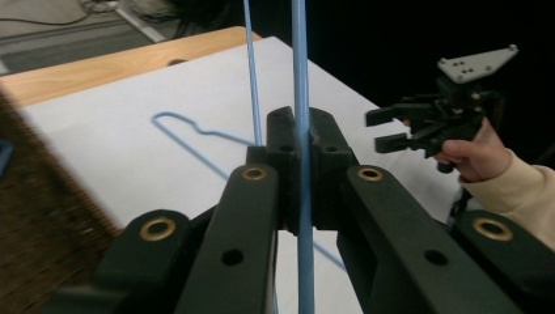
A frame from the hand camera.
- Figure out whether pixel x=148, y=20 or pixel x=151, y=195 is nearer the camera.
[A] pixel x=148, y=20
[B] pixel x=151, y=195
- B
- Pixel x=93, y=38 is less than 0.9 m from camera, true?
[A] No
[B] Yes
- A
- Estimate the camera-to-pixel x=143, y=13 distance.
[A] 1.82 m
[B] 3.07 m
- A
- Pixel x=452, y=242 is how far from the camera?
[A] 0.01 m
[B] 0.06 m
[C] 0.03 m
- B
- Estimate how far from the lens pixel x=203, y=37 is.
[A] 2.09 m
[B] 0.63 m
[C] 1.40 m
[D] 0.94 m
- B
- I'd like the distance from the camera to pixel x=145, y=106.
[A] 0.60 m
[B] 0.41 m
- B
